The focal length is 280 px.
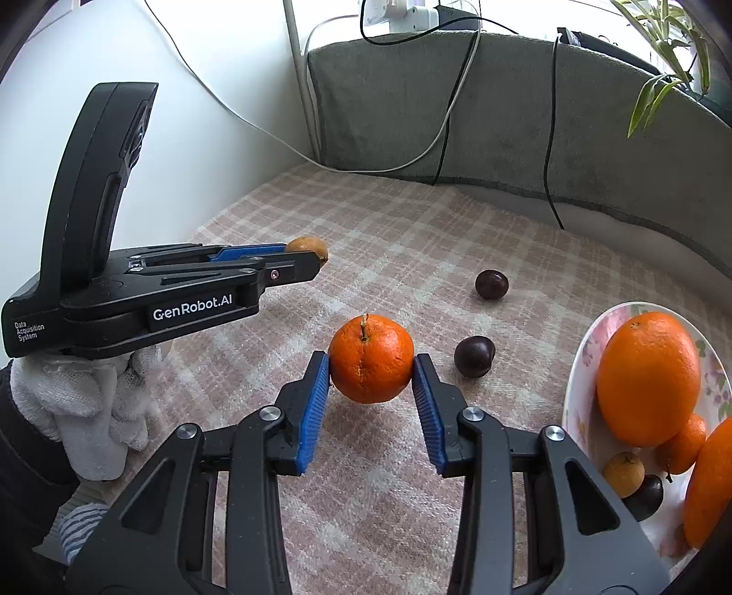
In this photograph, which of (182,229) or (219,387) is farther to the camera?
(182,229)

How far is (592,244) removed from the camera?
221mm

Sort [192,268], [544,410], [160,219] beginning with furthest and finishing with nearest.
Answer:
[160,219], [544,410], [192,268]

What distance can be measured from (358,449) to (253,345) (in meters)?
0.103

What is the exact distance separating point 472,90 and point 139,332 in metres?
0.333

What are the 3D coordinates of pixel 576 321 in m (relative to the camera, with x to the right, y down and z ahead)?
(0.153, 0.023, 0.164)

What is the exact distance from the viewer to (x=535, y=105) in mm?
198

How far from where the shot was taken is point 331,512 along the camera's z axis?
105mm

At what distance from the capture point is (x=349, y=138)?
376mm

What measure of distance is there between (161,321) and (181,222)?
0.308 metres

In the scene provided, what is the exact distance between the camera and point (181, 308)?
8.4 cm

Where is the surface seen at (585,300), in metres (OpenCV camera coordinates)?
(0.173, 0.009, 0.176)

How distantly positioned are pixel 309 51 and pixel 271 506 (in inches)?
19.11

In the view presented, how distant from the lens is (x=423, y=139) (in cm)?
30.8

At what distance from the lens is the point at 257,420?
0.072 metres

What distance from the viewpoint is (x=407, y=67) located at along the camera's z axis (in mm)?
249
